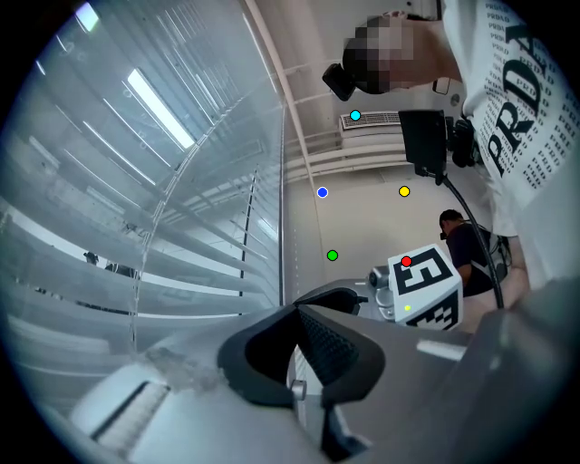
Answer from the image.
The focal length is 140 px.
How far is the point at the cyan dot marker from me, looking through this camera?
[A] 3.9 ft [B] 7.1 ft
[A] 3.9 ft
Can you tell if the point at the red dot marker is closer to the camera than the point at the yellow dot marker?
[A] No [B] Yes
[B] Yes
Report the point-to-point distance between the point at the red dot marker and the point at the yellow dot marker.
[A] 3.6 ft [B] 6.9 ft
[B] 6.9 ft
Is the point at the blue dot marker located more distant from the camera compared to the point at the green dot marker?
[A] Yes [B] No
[A] Yes
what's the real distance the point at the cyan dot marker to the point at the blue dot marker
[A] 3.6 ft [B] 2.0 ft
[A] 3.6 ft
